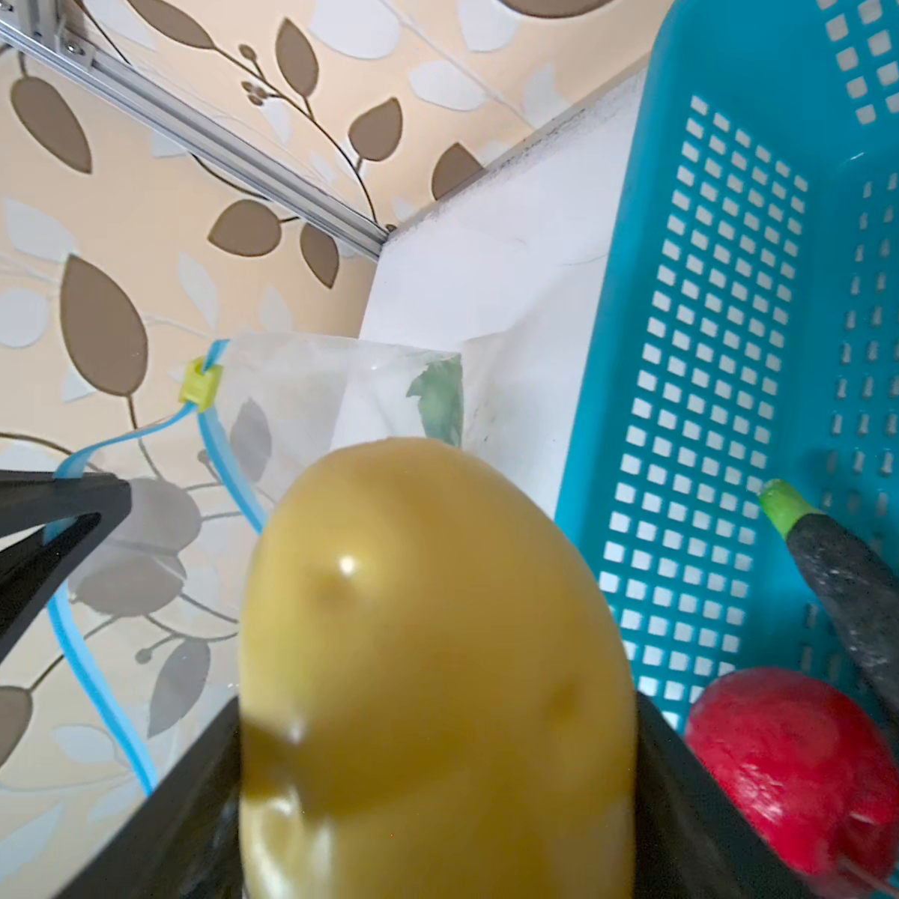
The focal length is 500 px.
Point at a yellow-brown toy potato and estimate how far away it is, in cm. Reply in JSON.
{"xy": [436, 688], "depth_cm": 6.7}
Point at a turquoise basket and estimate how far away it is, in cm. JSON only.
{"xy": [865, 323], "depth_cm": 21.7}
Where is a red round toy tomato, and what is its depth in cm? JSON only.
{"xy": [786, 741], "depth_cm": 15.8}
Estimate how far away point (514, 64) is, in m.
0.447
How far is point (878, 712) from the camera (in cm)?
18.1
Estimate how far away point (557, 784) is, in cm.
6.7
